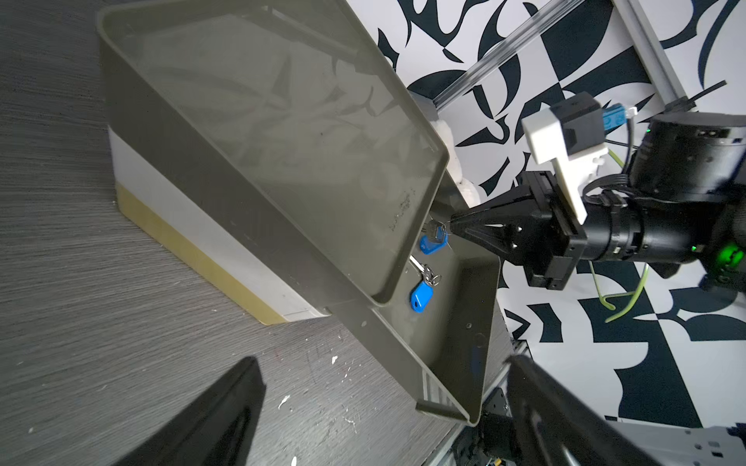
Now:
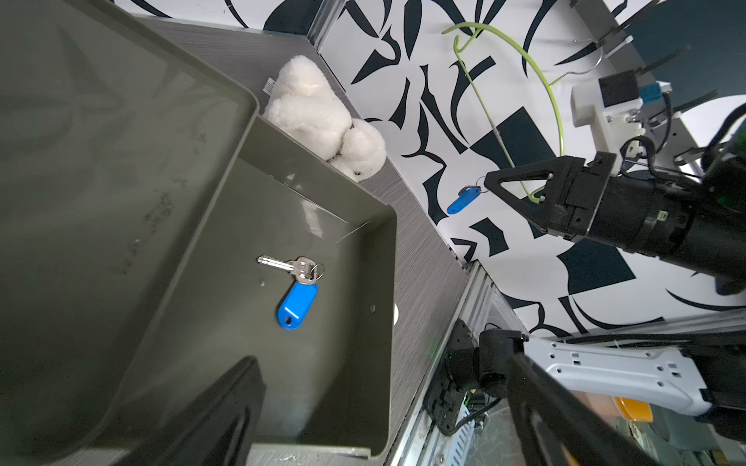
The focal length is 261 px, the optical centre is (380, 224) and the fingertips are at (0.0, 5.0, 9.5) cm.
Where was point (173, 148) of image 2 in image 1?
[411, 170]
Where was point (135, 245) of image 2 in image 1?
[396, 217]
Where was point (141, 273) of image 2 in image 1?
[398, 234]
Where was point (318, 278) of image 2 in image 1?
[435, 285]
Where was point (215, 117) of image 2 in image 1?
[426, 157]
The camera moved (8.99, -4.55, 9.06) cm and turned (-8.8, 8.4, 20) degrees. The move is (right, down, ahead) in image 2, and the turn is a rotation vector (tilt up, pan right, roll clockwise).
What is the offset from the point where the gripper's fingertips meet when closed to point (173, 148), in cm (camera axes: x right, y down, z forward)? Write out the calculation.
In image 1: (411, 170)
Lens distortion: small
With the camera's turn undone = (411, 170) rotated by (8.8, -8.4, -20) degrees = (345, 126)
Disparity in x = 345 - 173 = 172 px
Pixels from centre = 345 - 380 = -35 px
Depth = (focal length × move right - pixels from centre × move ahead) / disparity = (261 × 8.99 - (-35) × 9.06) / 172 = (2346.39 - (-317.1)) / 172 = 2663.49 / 172 = 15.5 cm
Right of the camera ≈ -12.4 cm
Down from the camera ≈ -4.2 cm
From the fingertips = (right, down, depth) - fingertips = (-12.4, -4.2, 15.5) - (0.0, 5.0, 9.5) = (-12.4, -9.2, 6.0) cm
Would closing now pinch that exact spot? no
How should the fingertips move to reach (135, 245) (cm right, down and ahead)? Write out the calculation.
In image 1: (396, 217)
Lens distortion: small
With the camera's turn undone = (396, 217) rotated by (8.8, -8.4, -20) degrees = (348, 179)
Disparity in x = 348 - 135 = 213 px
Pixels from centre = 348 - 380 = -32 px
Depth = (focal length × move right - pixels from centre × move ahead) / disparity = (261 × 8.99 - (-32) × 9.06) / 213 = (2346.39 - (-289.92)) / 213 = 2636.31 / 213 = 12.4 cm
Right of the camera = (x - centre x) × depth / focal length = (135 - 380) × 12.4 / 261 = -11.6 cm
Down from the camera = (y - centre y) × depth / focal length = (245 - 224) × 12.4 / 261 = 1.0 cm
From the fingertips = (right, down, depth) - fingertips = (-11.6, 1.0, 12.4) - (0.0, 5.0, 9.5) = (-11.6, -4.0, 2.9) cm
Would closing now pinch that exact spot? no
